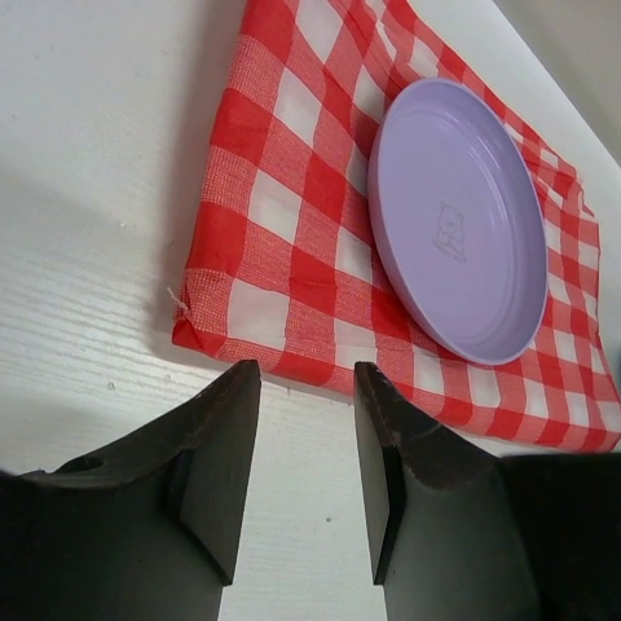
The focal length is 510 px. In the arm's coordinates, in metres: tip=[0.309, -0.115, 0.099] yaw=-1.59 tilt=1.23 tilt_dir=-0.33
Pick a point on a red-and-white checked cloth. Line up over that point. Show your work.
Red-and-white checked cloth: pixel (287, 290)
Spot straight below the gripper: (175, 393)
Error right in the picture ≈ 0.043 m
Error up in the picture ≈ 0.050 m
Picture right, in the arm's axes = (cos(yaw), sin(yaw)) = (cos(-1.59), sin(-1.59)) = (-0.019, -1.000)
Picture up, in the arm's axes = (-sin(yaw), cos(yaw)) = (1.000, -0.019)
Move = error right * picture right + error up * picture up = 0.043 * (-0.019, -1.000) + 0.050 * (1.000, -0.019) = (0.049, -0.044) m
Target = tip + move = (0.309, -0.115) + (0.049, -0.044) = (0.358, -0.159) m
Length of the move = sqrt(0.049^2 + (-0.044)^2) = 0.066 m
Lined up already (within 0.02 m)? 0.066 >= 0.02, so no
